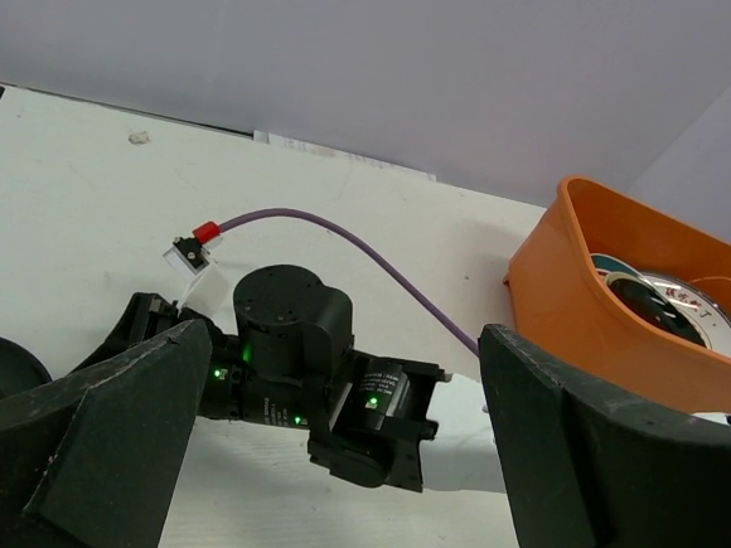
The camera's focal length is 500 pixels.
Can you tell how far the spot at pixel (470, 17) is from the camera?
68.0 centimeters.
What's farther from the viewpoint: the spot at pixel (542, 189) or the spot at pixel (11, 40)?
The spot at pixel (542, 189).
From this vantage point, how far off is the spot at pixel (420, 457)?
29.7 centimeters.
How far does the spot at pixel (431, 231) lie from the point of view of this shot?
74.0 centimeters.
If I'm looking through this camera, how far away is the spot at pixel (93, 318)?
43.8 centimeters.
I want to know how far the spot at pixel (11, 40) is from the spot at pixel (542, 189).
86.2 centimeters.
